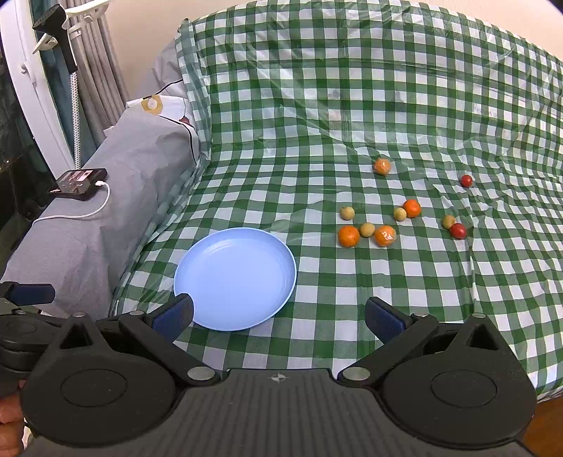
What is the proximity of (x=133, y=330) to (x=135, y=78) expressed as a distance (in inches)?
46.40

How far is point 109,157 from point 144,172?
92mm

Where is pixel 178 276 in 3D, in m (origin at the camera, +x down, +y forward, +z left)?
(0.065, 0.408, 0.169)

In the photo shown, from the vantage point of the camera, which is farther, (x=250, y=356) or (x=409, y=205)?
(x=409, y=205)

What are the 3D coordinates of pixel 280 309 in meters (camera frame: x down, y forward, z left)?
(0.107, 0.383, 0.000)

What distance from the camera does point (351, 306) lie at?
374 mm

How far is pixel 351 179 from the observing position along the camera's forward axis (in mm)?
576

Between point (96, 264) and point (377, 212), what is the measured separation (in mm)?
525

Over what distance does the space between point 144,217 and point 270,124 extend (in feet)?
1.309

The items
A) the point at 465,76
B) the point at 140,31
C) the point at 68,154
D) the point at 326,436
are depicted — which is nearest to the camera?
the point at 326,436

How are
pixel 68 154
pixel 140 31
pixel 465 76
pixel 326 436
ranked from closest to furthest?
1. pixel 326 436
2. pixel 465 76
3. pixel 140 31
4. pixel 68 154

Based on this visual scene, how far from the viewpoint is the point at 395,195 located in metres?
0.525

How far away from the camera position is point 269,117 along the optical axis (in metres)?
0.652

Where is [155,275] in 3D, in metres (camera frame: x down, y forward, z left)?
(0.068, 0.428, 0.223)

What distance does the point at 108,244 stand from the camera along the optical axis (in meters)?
0.386

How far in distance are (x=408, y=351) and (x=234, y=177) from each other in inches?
23.71

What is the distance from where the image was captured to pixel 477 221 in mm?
445

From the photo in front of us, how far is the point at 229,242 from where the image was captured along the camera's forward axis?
1.542ft

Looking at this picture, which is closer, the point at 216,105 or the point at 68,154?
the point at 216,105

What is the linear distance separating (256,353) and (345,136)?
1.827ft

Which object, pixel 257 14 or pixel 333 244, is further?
pixel 257 14

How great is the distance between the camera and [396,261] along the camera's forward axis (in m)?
0.421

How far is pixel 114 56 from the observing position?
73.1 centimetres
